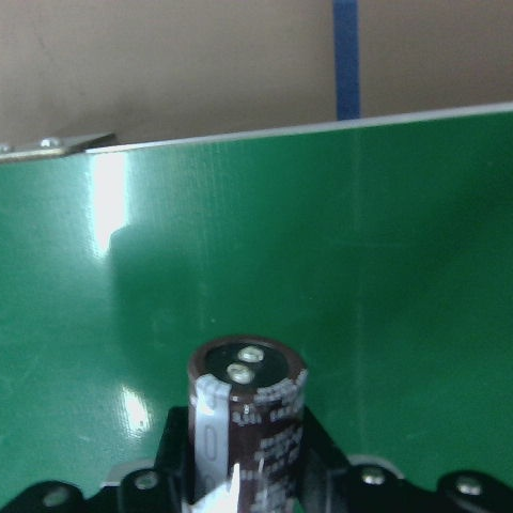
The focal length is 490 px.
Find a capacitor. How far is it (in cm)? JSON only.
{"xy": [247, 379], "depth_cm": 11.9}
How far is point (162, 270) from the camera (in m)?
0.16
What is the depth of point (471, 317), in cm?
16.4
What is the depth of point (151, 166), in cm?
15.2
